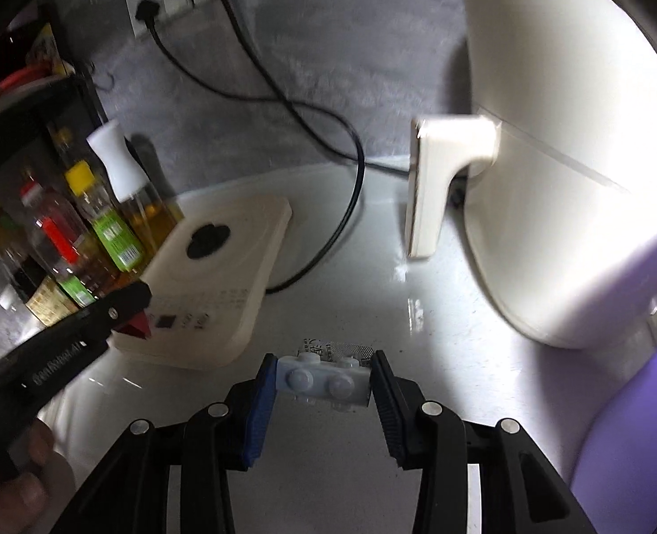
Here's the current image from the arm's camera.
how far away is the surface at 141,326 from the camera in this shot
Don't use digits. One hundred thirty-seven millimetres.
how much further back is the surface at 531,207 compared to the surface at 426,408
Don't use digits. Fifty-one millimetres.
Order the surface at 401,457 and the surface at 302,152 by distance to the camera: which is closest? The surface at 401,457.
How far is the surface at 154,208 from where the picture was taken? Don't use digits. Three hundred nine millimetres.
Give me the depth of the surface at 416,347. Don't use digits. One hundred eighty-three millimetres.
How far does the surface at 302,152 sit from the surface at 154,208? Don't use digits. Two hundred nine millimetres.
